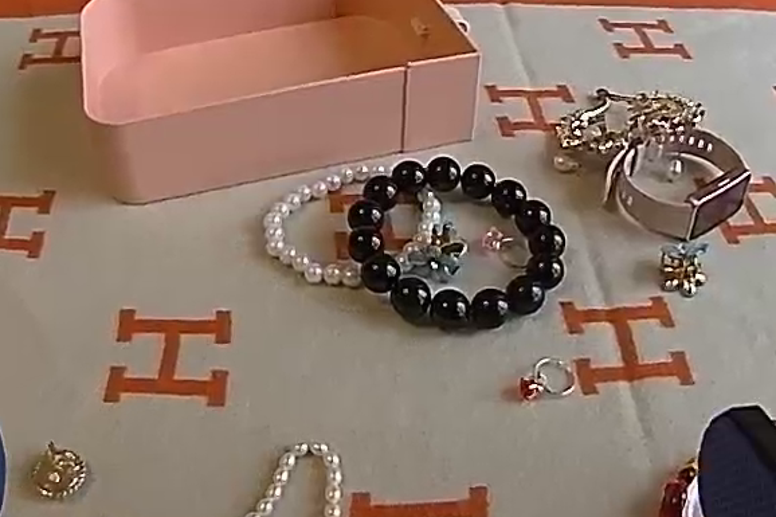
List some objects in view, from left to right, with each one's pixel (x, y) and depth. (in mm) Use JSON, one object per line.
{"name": "gold brooch", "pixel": [59, 473], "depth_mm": 261}
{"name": "black bead bracelet", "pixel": [414, 298], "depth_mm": 308}
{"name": "ring with red stone", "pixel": [548, 378], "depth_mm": 292}

